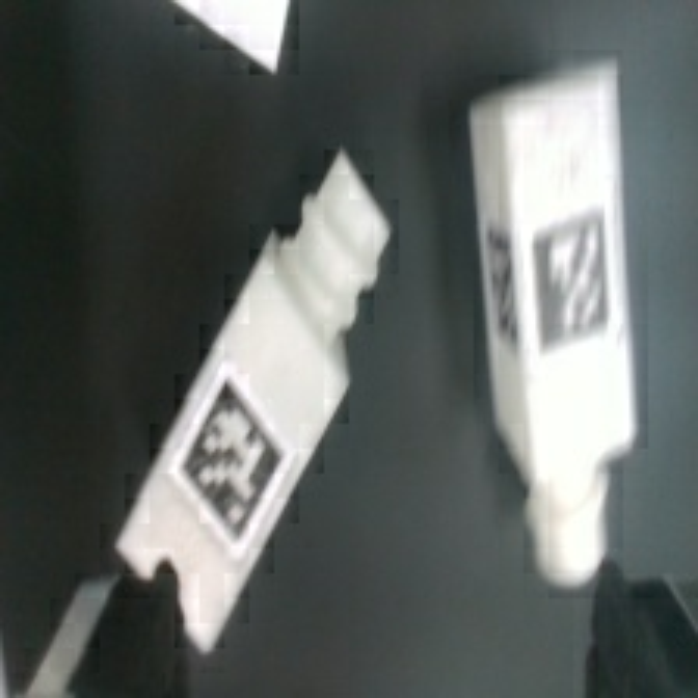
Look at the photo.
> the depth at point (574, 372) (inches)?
It's roughly 5.5 inches from the lens.
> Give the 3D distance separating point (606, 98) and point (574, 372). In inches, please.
It comes to 1.7 inches.
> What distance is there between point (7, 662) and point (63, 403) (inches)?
About 2.4 inches apart.
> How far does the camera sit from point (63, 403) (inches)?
The depth is 6.3 inches.
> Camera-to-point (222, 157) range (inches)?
6.0 inches or so.
